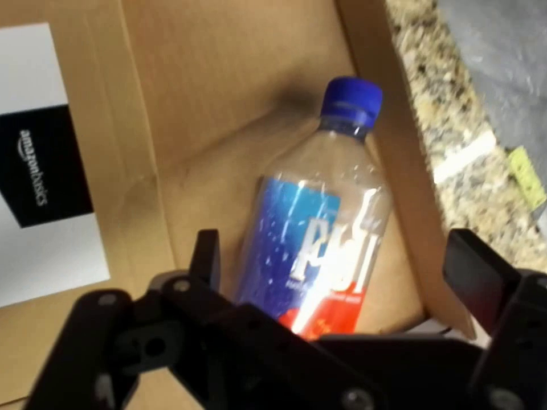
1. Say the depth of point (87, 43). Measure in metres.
About 0.198 m from the camera.
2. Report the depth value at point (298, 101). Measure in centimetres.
Roughly 25.5 cm.
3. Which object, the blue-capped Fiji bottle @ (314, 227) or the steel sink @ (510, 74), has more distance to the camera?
My answer is the steel sink.
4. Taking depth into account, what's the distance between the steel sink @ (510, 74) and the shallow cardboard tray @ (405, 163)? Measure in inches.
10.7 in or so.
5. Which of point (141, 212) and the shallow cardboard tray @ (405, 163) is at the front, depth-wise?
Point (141, 212) is nearer.
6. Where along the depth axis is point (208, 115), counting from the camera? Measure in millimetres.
240 mm from the camera.
